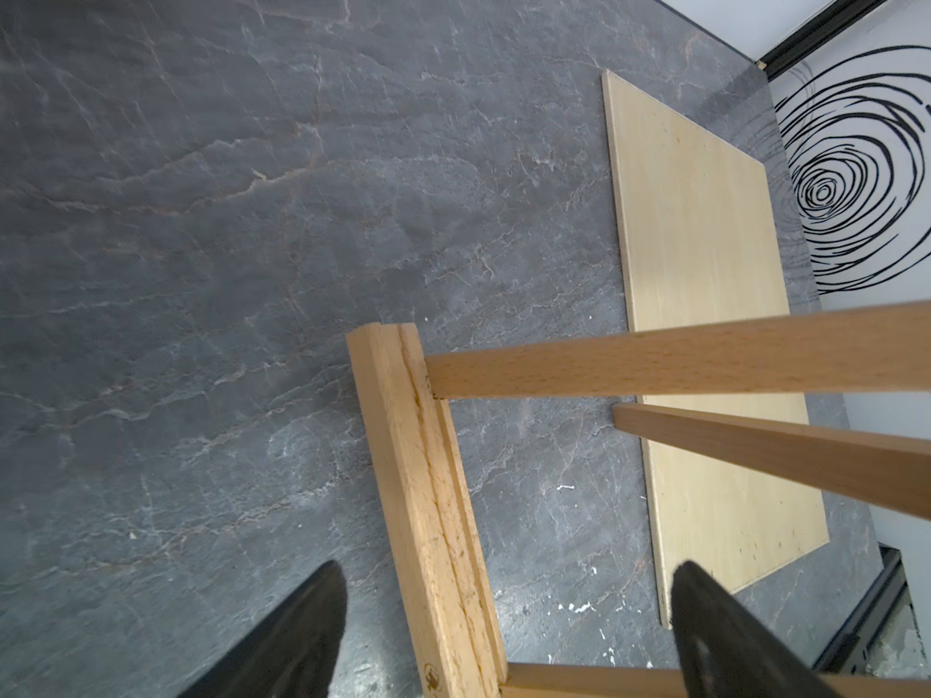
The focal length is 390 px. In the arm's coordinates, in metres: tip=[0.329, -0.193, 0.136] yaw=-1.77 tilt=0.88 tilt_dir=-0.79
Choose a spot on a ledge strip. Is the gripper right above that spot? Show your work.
Ledge strip: at (427, 483)
Spot straight below the gripper: (411, 527)
Gap right in the picture ≈ 0.006 m
Gap up in the picture ≈ 0.016 m
Picture right, in the arm's axes = (cos(yaw), sin(yaw)) = (cos(-1.77), sin(-1.77)) = (-0.198, -0.980)
Picture up, in the arm's axes = (-sin(yaw), cos(yaw)) = (0.980, -0.198)
Move = gap right × picture right + gap up × picture up = 0.006 × (-0.198, -0.980) + 0.016 × (0.980, -0.198) = (0.014, -0.009) m
Target = tip + move = (0.329, -0.193) + (0.014, -0.009) = (0.343, -0.202) m
Length of the move = √(0.014² + (-0.009)²) = 0.017 m
Lined up (within 0.02 m)? 0.017 < 0.02, so yes
